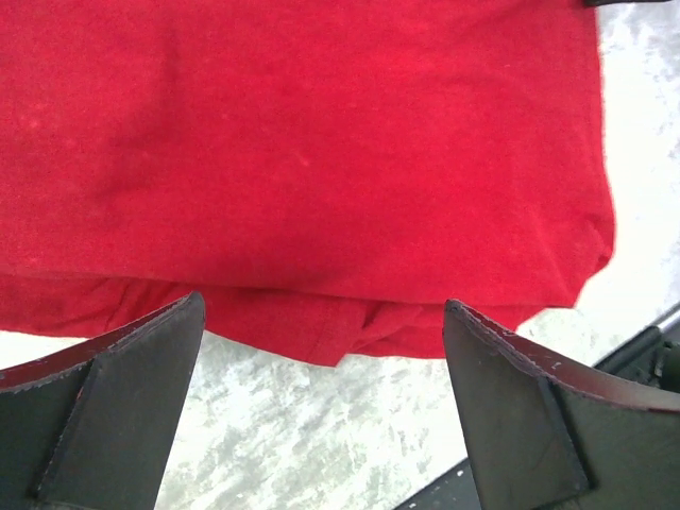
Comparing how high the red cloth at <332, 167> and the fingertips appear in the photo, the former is higher.
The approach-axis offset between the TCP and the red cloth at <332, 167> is 16.3cm.
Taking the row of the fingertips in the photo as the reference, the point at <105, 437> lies below it.
